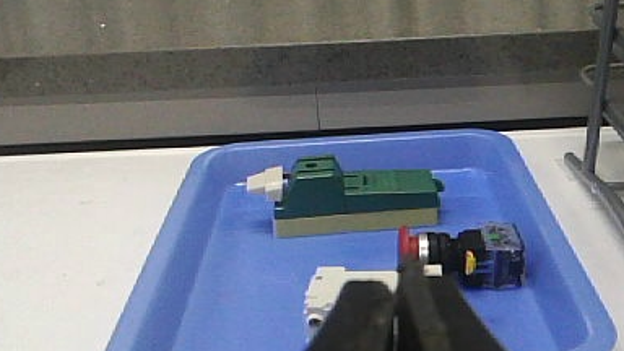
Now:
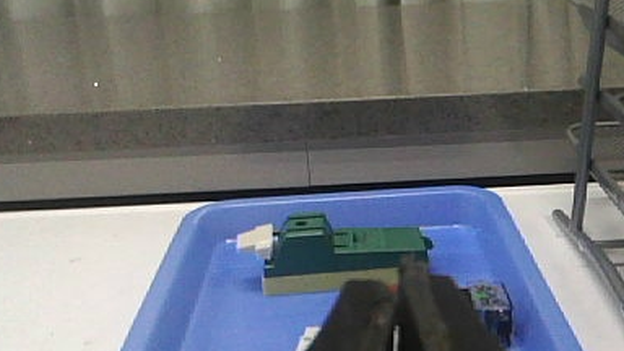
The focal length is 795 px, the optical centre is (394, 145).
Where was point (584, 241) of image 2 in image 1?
[596, 183]
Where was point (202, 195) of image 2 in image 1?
[211, 139]
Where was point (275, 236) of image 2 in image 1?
[285, 178]
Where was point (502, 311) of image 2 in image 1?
[514, 251]
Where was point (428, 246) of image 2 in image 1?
[439, 188]
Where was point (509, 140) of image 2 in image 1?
[521, 83]
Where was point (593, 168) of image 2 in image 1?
[607, 109]
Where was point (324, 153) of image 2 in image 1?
[333, 96]
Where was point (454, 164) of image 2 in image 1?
[465, 108]
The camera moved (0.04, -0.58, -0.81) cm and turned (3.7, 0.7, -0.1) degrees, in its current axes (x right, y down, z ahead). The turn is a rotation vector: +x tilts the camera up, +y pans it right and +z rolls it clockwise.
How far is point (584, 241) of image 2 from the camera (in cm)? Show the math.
In image 1: (596, 183)
Lens distortion: small
Corrected for the turn = (596, 183) rotated by (-3.7, -0.7, 0.1) degrees = (587, 235)
Parallax in y = 235 − 241 = -6 px, too small to triangulate
Depth by eye ≈ 60.8 cm
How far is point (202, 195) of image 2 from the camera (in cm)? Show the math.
In image 1: (211, 139)
Lens distortion: small
Corrected for the turn = (211, 139) rotated by (-3.7, -0.7, 0.1) degrees = (200, 190)
Parallax in y = 190 − 195 = -5 px, too small to triangulate
Depth by eye ≈ 77.0 cm
